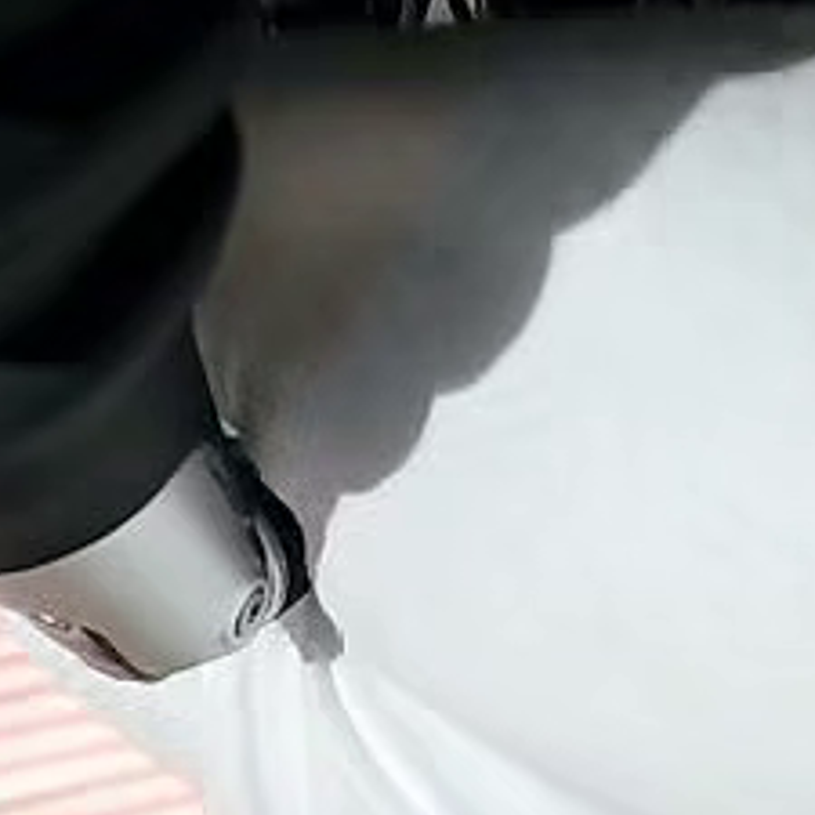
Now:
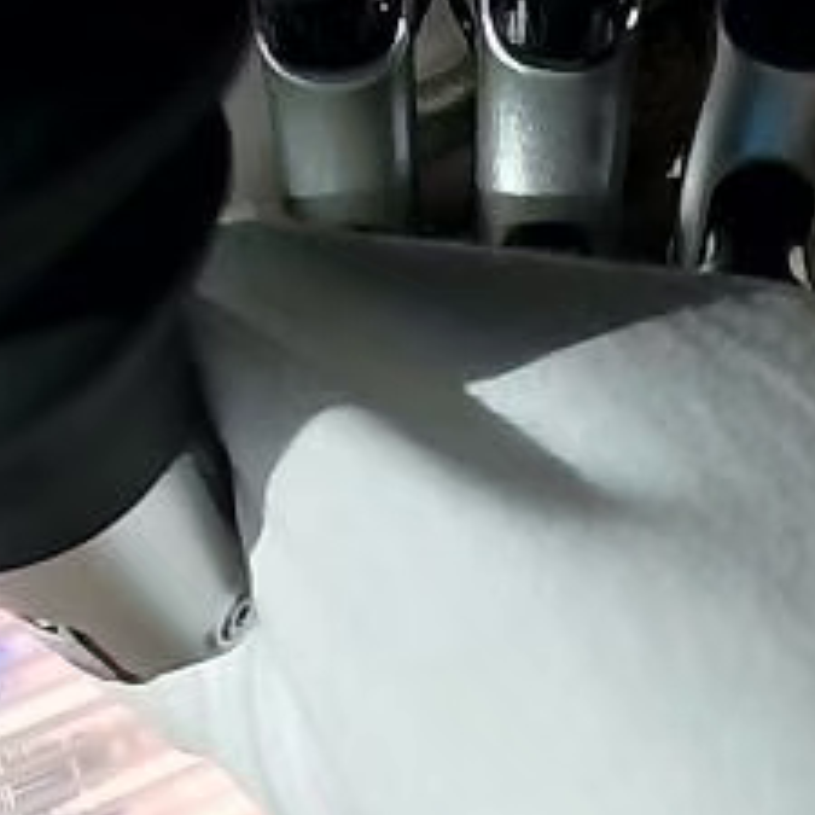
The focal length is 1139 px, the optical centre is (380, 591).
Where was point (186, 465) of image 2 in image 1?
on the gripper
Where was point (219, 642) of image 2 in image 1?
on the gripper
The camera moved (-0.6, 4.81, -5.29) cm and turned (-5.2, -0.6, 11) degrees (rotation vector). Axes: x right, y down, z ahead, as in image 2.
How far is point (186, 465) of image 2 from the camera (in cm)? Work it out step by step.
Match in image 1: it moves with the camera, so can't triangulate
Estimated depth ≈ 8.3 cm
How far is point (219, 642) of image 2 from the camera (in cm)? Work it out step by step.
Match in image 1: it moves with the camera, so can't triangulate
Estimated depth ≈ 10.2 cm
